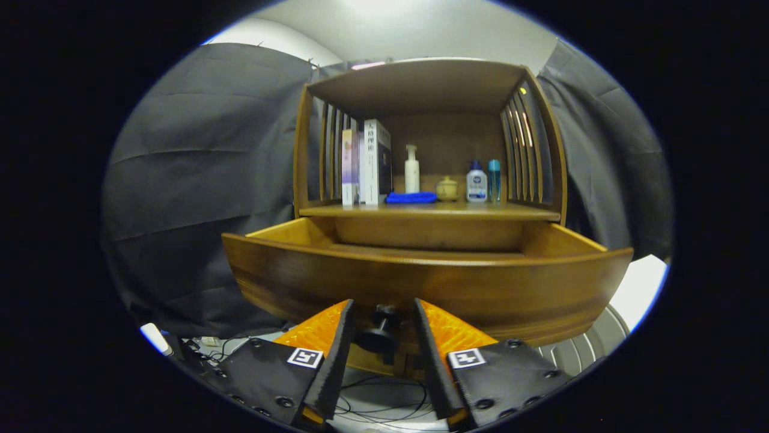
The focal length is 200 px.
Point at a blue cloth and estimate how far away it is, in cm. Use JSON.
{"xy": [411, 197], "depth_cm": 52.2}
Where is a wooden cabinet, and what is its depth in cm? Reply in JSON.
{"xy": [429, 150], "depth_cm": 63.3}
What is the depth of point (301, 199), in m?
0.424
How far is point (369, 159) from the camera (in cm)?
49.6
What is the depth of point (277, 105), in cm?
83.3
